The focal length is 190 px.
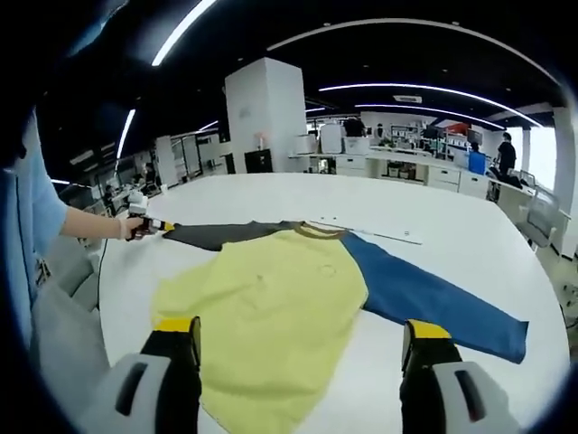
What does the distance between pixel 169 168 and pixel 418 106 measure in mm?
8208

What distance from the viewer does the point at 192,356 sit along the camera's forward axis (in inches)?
2.56

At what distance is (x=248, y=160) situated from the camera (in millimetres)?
2706

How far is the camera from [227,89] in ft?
8.772

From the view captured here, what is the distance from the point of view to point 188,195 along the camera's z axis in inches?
40.43

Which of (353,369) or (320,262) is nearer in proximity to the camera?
(353,369)

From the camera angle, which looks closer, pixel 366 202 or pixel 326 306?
pixel 326 306

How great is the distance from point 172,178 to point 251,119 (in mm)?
4011

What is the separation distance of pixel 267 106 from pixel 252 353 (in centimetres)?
314.0

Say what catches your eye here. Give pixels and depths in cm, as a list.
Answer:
- yellow shirt (262, 307): 24.3 cm

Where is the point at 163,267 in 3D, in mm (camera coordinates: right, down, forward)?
(-326, 86, 370)

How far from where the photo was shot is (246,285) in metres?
0.286

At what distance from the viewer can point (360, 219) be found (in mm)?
490

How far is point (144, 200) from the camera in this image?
46.2cm

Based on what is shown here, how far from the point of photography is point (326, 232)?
43.6 centimetres

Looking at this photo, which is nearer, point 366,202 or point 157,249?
point 157,249

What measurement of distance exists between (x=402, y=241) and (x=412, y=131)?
6.075 meters

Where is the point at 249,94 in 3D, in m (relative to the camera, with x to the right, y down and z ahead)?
(-0.815, -2.314, 2.529)
